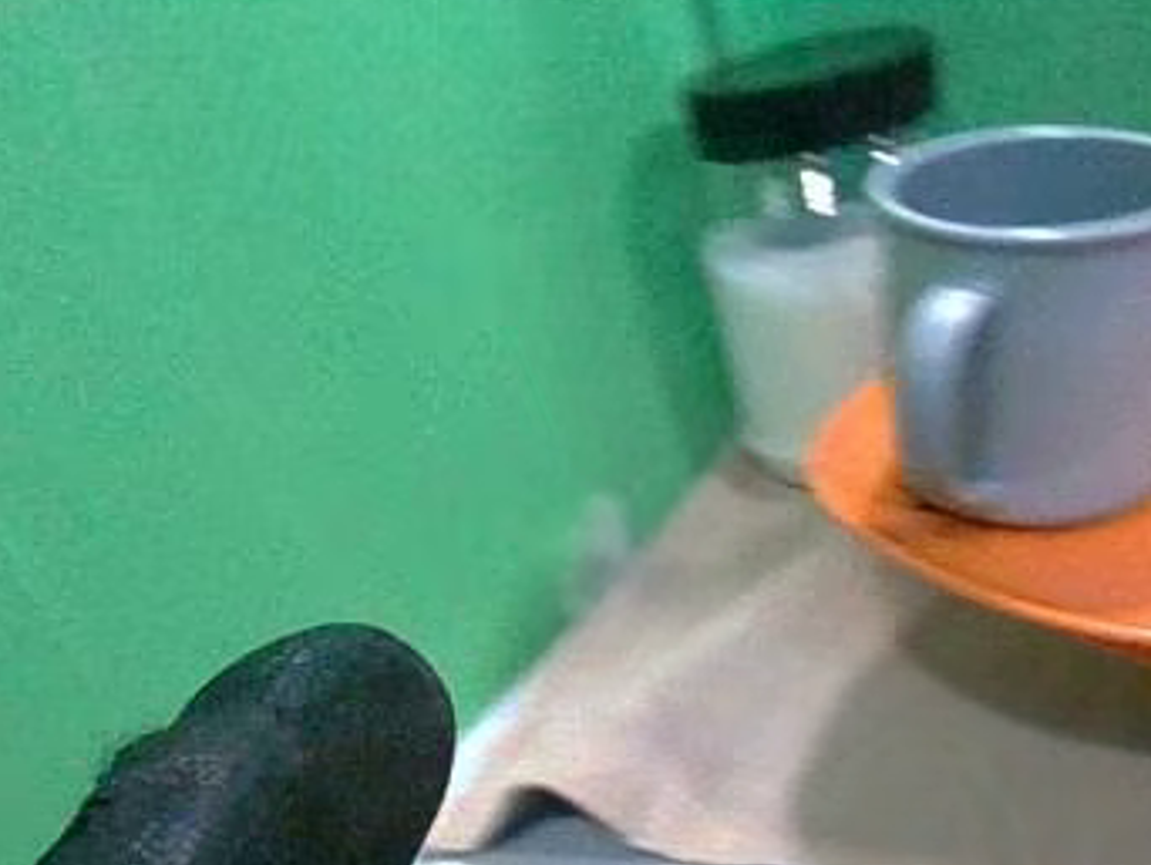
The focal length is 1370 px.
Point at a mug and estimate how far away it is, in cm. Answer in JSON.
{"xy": [1041, 321], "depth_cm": 30.9}
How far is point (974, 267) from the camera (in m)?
0.305
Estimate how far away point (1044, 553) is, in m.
0.331
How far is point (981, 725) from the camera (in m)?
0.377
